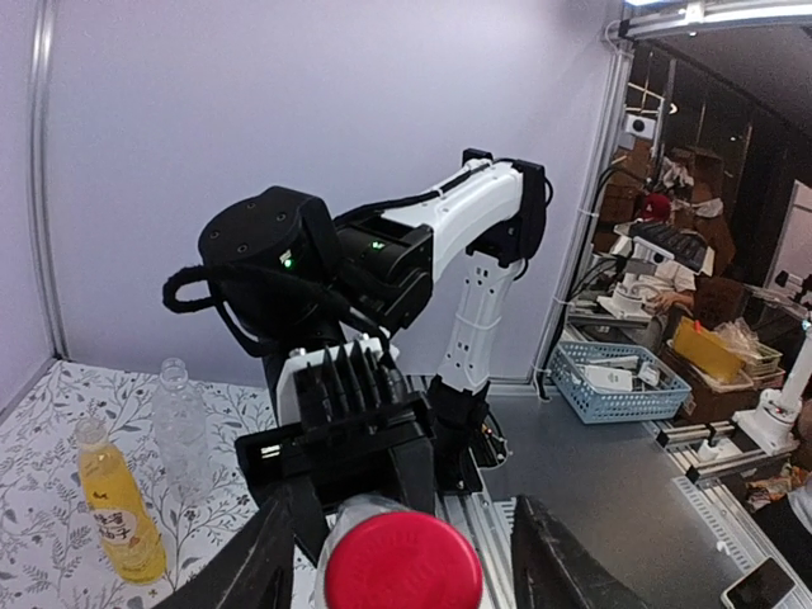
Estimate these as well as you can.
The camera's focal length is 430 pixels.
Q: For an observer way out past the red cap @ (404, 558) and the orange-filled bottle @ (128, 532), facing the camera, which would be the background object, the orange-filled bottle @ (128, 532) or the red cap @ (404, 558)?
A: the red cap
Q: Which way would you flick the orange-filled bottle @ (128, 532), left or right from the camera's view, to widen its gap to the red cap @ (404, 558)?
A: left
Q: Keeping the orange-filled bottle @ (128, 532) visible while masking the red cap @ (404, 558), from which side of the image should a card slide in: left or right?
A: right
